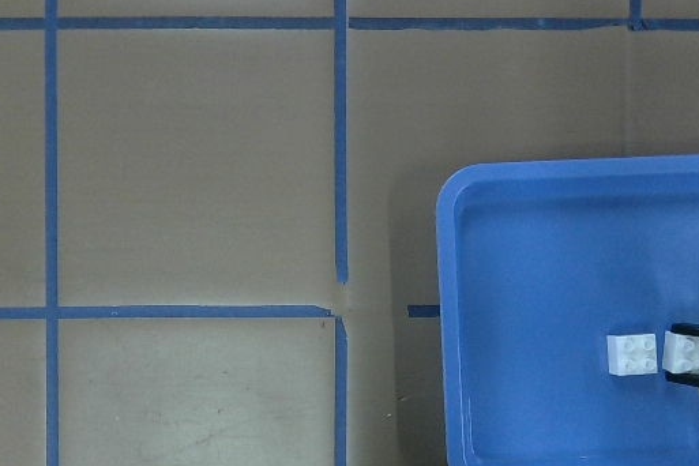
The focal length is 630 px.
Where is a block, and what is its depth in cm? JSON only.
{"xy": [631, 354], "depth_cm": 50.8}
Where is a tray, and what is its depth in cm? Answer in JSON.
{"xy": [564, 254], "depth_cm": 52.8}
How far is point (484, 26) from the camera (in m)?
0.528
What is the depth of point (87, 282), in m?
0.526
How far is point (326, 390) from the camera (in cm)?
52.7
